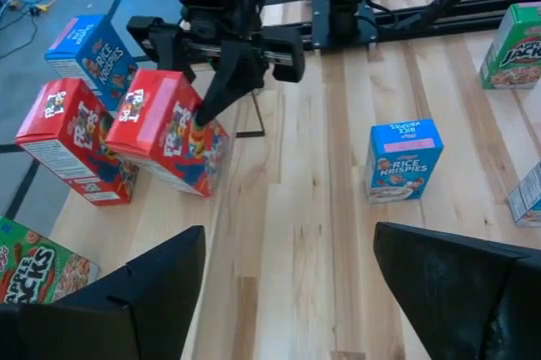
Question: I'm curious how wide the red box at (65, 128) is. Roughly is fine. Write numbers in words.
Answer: Eight centimetres

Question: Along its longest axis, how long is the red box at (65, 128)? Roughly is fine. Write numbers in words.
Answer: Twelve centimetres

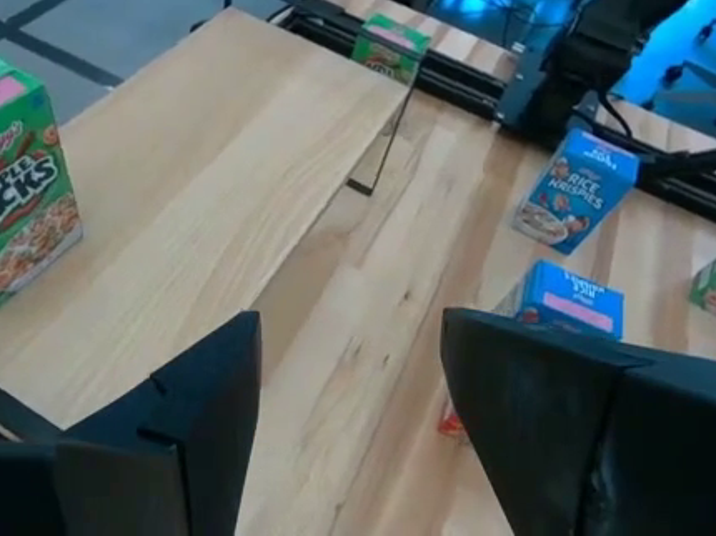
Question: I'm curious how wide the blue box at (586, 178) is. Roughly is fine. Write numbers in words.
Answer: Eight centimetres

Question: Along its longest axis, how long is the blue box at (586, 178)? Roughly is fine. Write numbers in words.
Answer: Thirteen centimetres

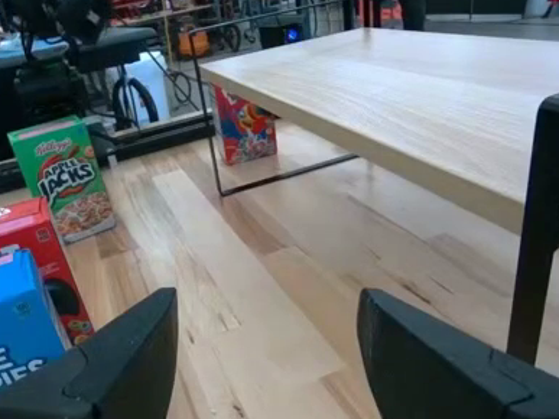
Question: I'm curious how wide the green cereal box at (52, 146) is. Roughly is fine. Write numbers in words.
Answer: Seven centimetres

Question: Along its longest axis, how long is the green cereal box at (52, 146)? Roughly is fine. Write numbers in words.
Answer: Twelve centimetres

